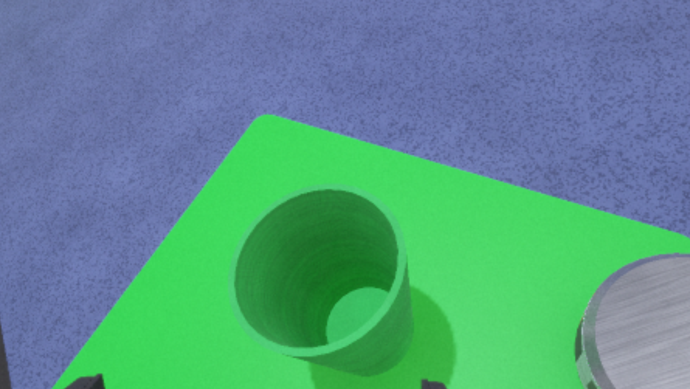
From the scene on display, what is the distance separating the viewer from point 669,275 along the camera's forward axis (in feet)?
0.635

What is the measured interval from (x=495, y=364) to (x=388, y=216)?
0.347 feet

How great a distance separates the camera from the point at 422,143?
0.318 metres

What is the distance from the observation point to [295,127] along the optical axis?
1.176 ft

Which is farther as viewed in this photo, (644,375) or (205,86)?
(205,86)

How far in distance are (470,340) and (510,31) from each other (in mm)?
237

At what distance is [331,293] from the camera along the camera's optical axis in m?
0.256

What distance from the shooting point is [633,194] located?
0.256 meters

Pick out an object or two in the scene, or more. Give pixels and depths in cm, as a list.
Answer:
- cup [326, 281]: 24.9 cm

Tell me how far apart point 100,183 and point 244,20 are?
208mm

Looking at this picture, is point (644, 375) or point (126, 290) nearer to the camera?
point (644, 375)

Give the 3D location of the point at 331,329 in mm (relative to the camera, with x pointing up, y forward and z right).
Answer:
(-77, 256, -8)

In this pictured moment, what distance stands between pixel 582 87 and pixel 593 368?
19.4 centimetres

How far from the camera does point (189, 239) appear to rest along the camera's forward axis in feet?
1.075

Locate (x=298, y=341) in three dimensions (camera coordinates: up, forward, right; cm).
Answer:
(-7.0, 21.1, -2.2)

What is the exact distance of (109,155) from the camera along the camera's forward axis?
1.348 ft

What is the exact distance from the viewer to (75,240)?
0.365m
